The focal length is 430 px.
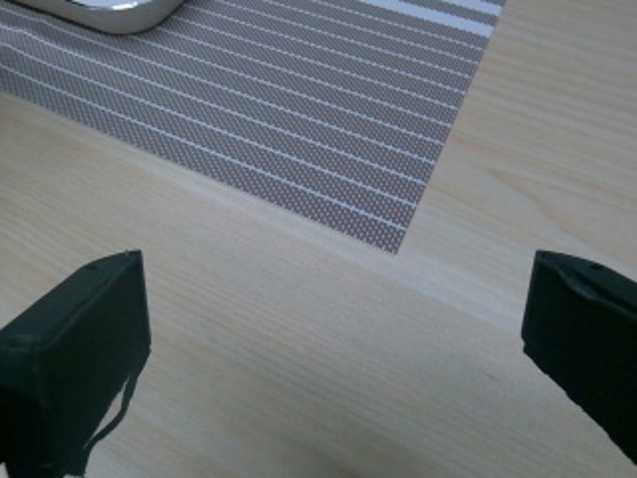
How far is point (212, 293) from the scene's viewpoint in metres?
0.155

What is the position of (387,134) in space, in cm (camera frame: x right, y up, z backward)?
(3.1, 4.8, -19.9)

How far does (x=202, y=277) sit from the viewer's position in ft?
0.520

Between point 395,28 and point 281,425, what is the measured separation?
21.2 cm

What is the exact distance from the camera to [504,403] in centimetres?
14.2

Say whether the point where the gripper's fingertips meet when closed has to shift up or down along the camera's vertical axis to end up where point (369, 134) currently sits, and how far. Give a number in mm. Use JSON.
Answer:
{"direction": "up", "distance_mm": 54}

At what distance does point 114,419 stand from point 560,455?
5.42 inches

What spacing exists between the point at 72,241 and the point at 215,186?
0.060m

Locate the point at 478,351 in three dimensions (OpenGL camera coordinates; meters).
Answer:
(0.055, -0.038, -0.150)

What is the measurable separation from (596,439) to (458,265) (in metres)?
0.068

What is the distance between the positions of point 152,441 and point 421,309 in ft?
0.323

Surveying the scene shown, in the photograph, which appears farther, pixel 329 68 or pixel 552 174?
pixel 329 68

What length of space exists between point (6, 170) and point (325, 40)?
167 mm

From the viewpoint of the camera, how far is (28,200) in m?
0.172

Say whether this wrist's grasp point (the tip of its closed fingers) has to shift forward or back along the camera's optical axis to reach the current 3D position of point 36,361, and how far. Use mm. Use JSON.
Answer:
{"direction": "back", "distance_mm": 56}

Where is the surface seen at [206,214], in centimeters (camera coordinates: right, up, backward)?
(-4.5, 1.0, -17.3)

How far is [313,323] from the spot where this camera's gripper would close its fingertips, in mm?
46

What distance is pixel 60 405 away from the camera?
6.1cm

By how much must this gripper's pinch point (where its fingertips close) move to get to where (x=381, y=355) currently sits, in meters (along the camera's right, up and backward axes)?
(0.018, -0.033, -0.035)

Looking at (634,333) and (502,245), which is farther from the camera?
(502,245)

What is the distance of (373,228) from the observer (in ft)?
0.567

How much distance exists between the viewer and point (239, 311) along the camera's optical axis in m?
0.152

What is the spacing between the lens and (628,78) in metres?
0.229

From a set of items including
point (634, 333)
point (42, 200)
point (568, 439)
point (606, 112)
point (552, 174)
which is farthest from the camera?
point (606, 112)

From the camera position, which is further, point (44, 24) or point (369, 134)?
point (44, 24)

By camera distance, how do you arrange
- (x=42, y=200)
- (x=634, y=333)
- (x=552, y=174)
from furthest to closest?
(x=552, y=174)
(x=42, y=200)
(x=634, y=333)

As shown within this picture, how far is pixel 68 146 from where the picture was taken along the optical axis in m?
0.188
